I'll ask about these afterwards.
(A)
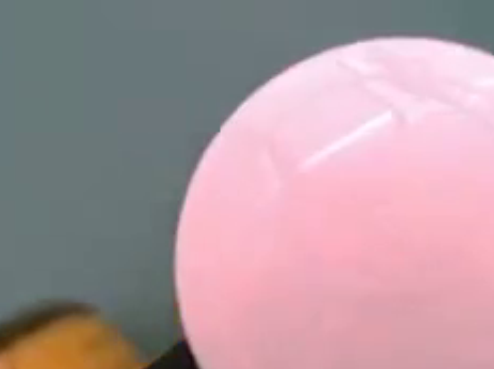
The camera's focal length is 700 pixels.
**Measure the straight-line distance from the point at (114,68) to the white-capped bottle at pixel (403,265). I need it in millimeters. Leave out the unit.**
156

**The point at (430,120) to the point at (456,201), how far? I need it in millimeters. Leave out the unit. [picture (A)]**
9

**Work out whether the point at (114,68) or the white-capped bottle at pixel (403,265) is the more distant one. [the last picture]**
point at (114,68)

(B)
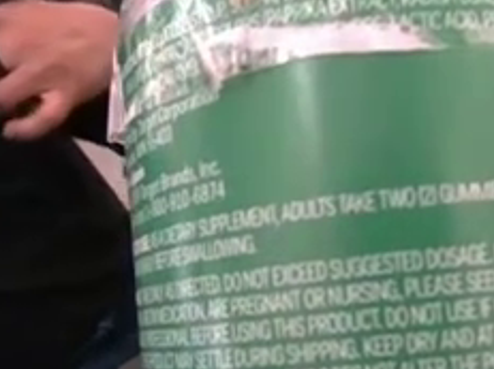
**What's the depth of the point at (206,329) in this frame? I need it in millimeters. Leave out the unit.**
69

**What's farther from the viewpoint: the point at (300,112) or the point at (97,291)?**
point at (97,291)

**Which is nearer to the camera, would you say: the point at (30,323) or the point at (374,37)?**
point at (374,37)

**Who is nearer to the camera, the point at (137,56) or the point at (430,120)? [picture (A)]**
point at (430,120)

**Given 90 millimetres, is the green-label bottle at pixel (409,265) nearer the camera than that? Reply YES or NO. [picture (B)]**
YES

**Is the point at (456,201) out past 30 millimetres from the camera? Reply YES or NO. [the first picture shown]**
YES

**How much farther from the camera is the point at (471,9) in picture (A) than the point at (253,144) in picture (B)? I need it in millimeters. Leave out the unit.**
124

